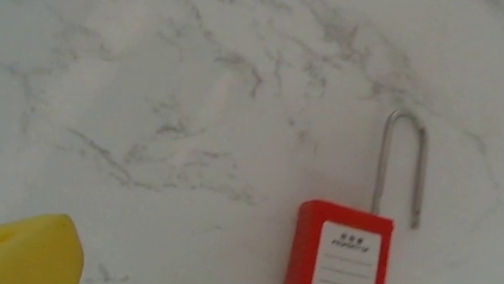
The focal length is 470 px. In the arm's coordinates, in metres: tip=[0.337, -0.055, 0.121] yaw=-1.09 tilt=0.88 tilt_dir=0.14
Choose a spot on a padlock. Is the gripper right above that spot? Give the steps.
Padlock: pixel (341, 242)
Going straight down, the gripper lands at: (213, 239)
Offset right in the image ≈ 0.049 m
Offset up in the image ≈ -0.001 m
Image right, in the arm's axes = (cos(yaw), sin(yaw)) = (cos(-1.09), sin(-1.09)) = (0.462, -0.887)
Image up, in the arm's axes = (-sin(yaw), cos(yaw)) = (0.887, 0.462)
Move = offset right · image right + offset up · image up = 0.049 · (0.462, -0.887) + (-0.001) · (0.887, 0.462) = (0.022, -0.044) m
Target = tip + move = (0.337, -0.055) + (0.022, -0.044) = (0.359, -0.099) m
Length of the move = √(0.022² + (-0.044)²) = 0.049 m
Lined up (within 0.02 m)? 0.049 ≥ 0.02, so no
